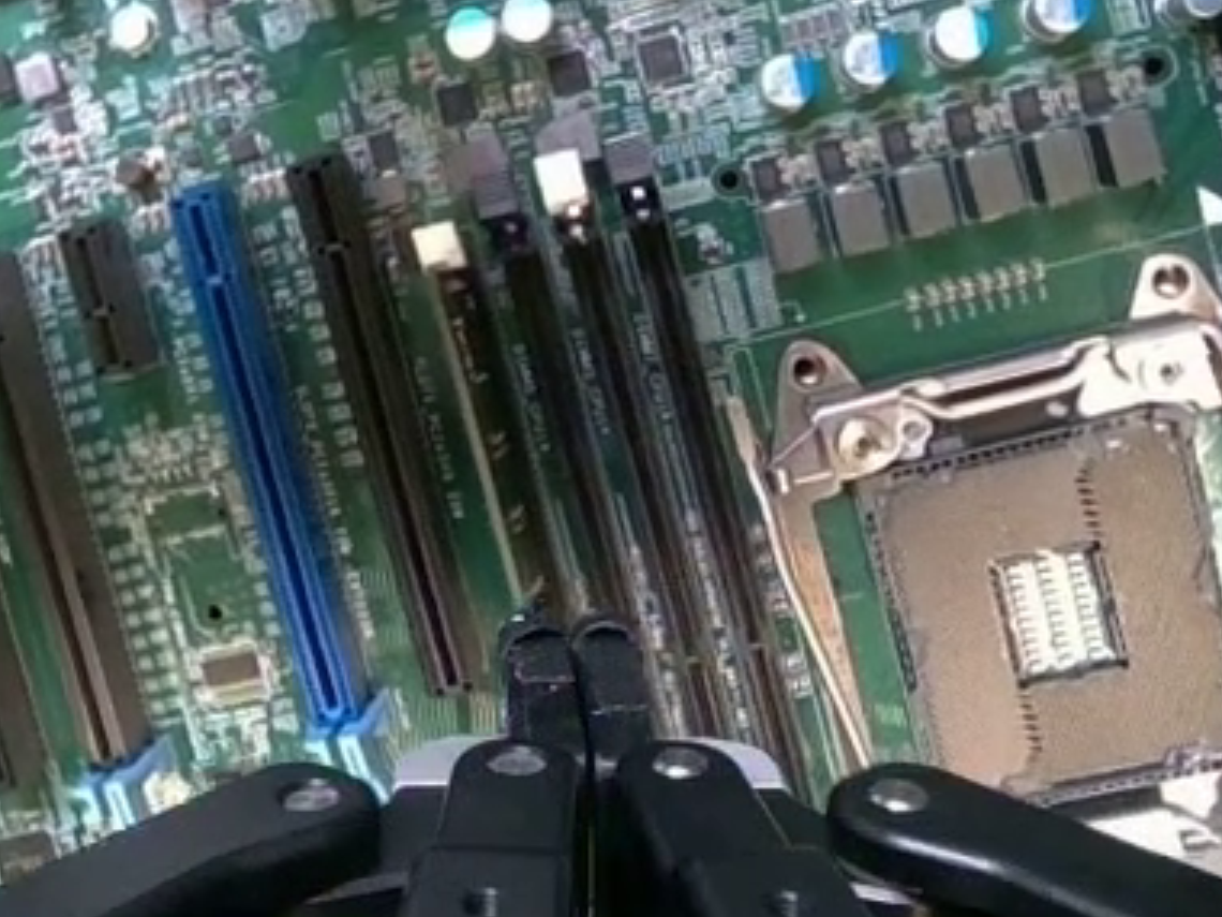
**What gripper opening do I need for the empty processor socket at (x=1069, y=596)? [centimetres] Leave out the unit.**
4.8

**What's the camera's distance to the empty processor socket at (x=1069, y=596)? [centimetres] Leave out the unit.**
20.0

